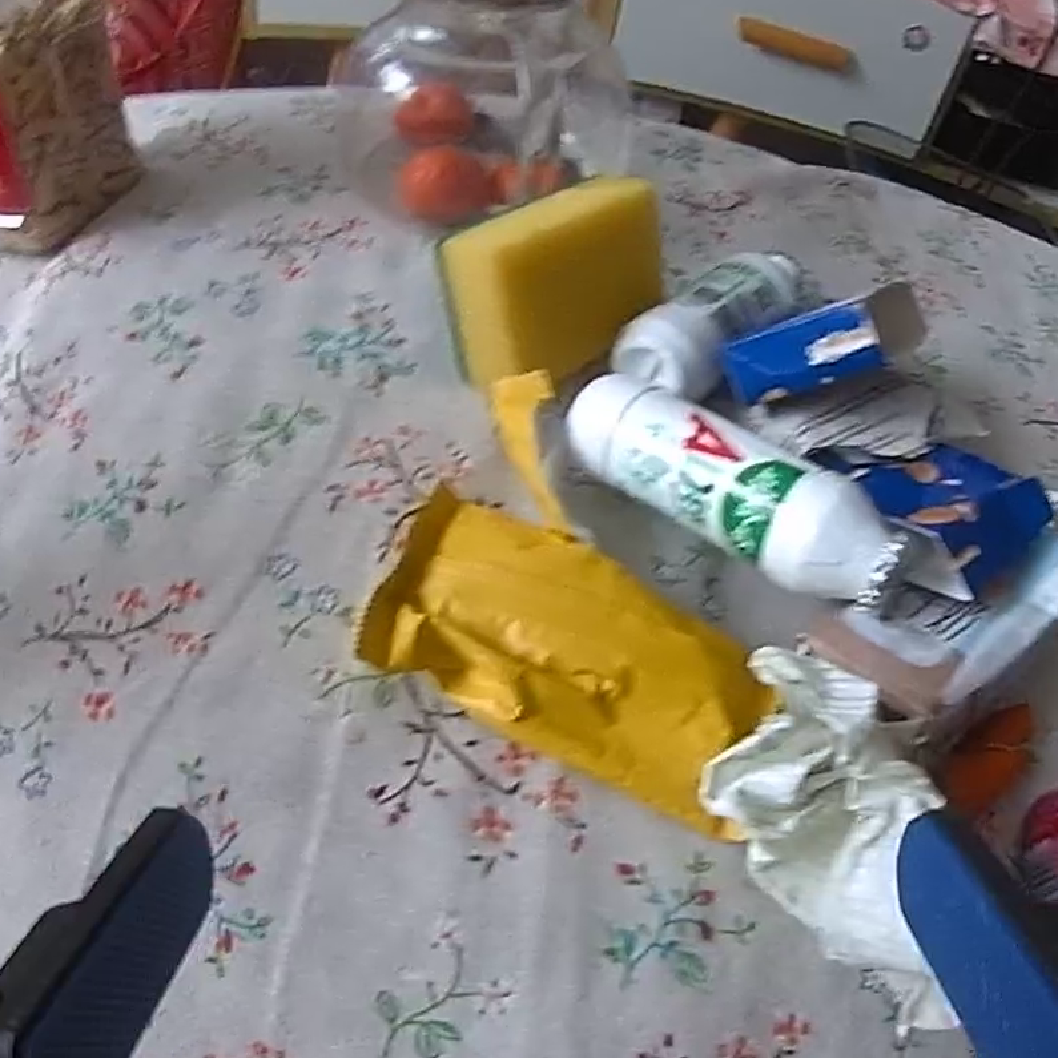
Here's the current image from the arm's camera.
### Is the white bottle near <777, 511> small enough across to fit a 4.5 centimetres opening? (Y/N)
Y

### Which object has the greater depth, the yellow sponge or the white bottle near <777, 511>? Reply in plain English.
The yellow sponge lies farther out.

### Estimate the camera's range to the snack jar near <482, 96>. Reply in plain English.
That's 28.0 centimetres.

